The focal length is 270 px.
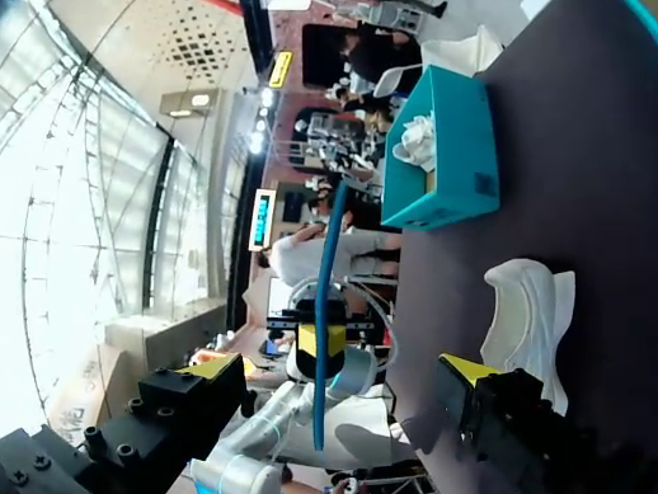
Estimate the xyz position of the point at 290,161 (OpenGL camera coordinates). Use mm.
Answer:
(-1115, 2434, -7330)

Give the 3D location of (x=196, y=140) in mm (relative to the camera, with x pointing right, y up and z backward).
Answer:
(-3548, 2873, -6113)

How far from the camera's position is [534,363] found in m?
0.213

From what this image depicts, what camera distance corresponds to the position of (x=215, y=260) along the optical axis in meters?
7.163

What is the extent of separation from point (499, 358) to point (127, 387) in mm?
6111

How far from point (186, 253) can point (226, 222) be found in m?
1.591

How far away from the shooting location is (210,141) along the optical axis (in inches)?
242.32

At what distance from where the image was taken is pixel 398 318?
0.942 m

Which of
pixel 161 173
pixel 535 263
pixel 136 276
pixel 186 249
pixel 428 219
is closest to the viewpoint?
pixel 535 263

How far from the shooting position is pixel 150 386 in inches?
2.49

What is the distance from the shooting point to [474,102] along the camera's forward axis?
42.7 centimetres

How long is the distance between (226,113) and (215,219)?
9.286 ft

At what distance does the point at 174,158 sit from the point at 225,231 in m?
2.702

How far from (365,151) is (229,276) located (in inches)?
216.27

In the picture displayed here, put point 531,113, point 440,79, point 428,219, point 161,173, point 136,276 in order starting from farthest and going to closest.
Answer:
1. point 161,173
2. point 136,276
3. point 428,219
4. point 440,79
5. point 531,113

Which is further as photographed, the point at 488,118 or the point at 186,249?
the point at 186,249

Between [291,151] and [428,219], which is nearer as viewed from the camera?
[428,219]

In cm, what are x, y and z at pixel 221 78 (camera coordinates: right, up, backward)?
(-283.7, 444.1, -557.9)

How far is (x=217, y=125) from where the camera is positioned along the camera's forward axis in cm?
601.1

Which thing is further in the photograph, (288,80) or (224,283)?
(224,283)

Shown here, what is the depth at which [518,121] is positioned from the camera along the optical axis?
0.348 m

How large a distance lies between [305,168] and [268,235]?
7.321ft

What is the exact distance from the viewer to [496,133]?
16.70 inches
